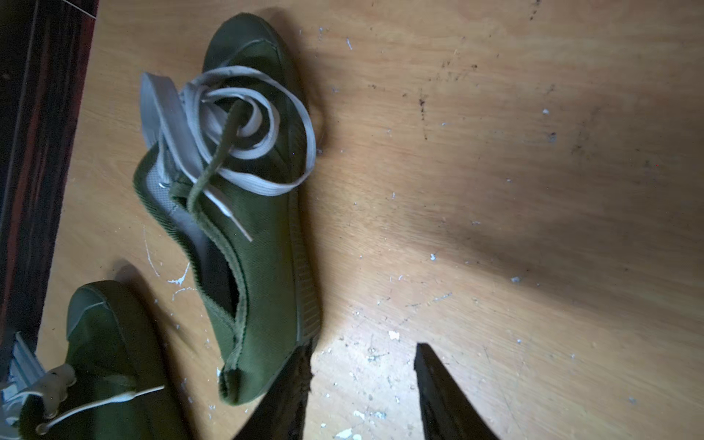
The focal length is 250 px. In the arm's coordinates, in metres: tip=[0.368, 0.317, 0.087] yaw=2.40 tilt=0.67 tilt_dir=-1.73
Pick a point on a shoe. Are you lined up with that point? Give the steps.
Shoe: pixel (266, 248)
Spot straight below the gripper: (401, 309)
Error right in the picture: about -0.070 m
Error up in the picture: about 0.038 m
Picture right, in the arm's axes = (cos(yaw), sin(yaw)) = (cos(2.40), sin(2.40)) = (-0.737, 0.675)
Picture up, in the arm's axes = (-sin(yaw), cos(yaw)) = (-0.675, -0.737)
Move = error right * picture right + error up * picture up = -0.070 * (-0.737, 0.675) + 0.038 * (-0.675, -0.737) = (0.026, -0.075) m
Goal = tip + move = (0.368, 0.317) + (0.026, -0.075) = (0.394, 0.242) m
Distance to move = sqrt(0.026^2 + (-0.075)^2) = 0.079 m
Lined up (within 0.02 m)? 0.079 >= 0.02, so no
